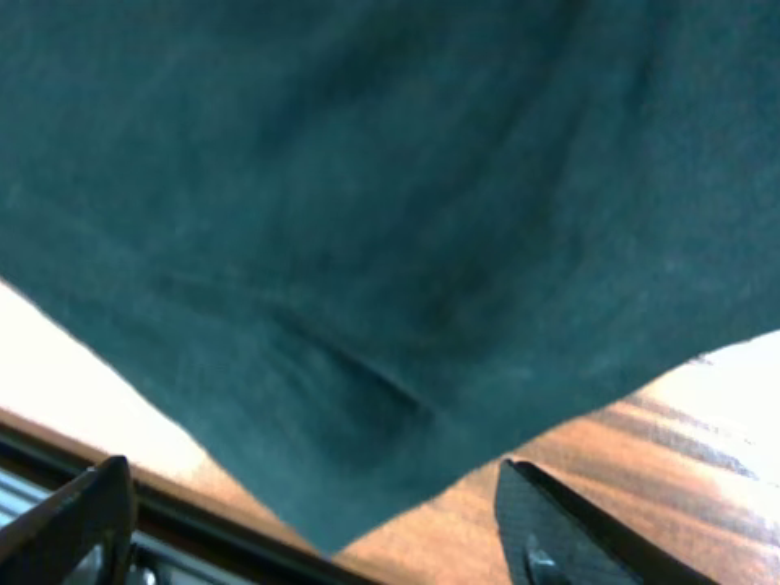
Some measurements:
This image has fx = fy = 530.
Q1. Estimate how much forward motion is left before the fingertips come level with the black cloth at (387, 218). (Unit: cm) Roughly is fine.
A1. About 4 centimeters

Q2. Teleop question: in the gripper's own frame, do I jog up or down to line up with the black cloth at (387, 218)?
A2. Up

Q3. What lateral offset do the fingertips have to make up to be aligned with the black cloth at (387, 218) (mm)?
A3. 14 millimeters to the right

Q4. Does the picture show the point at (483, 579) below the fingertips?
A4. Yes

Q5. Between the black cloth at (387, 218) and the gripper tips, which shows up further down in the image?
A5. The gripper tips

